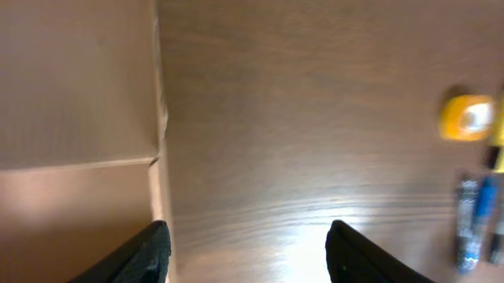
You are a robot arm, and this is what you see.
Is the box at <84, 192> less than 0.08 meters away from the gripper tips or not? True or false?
false
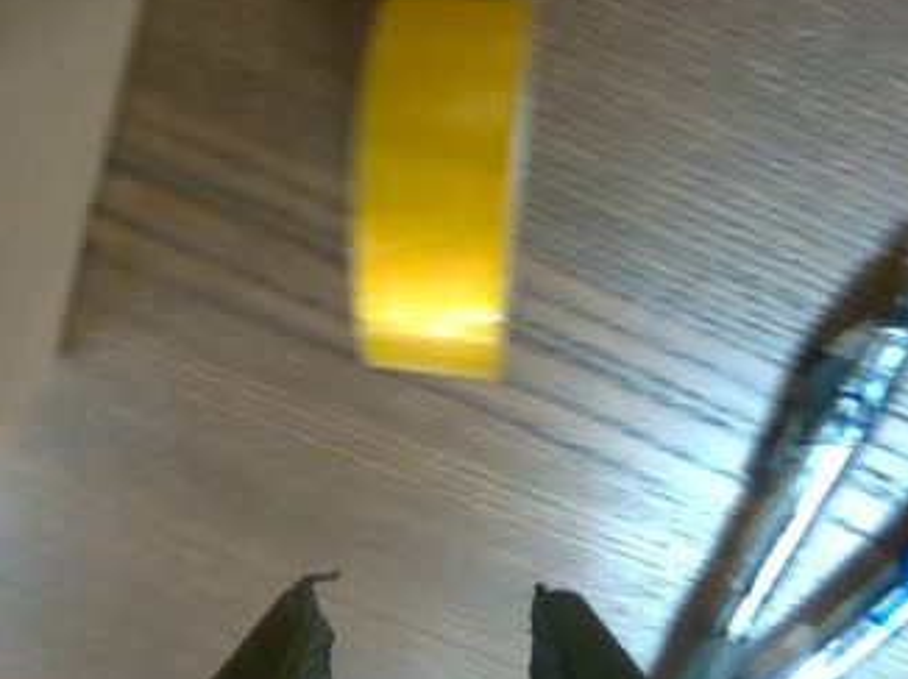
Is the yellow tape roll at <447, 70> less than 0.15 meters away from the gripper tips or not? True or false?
true
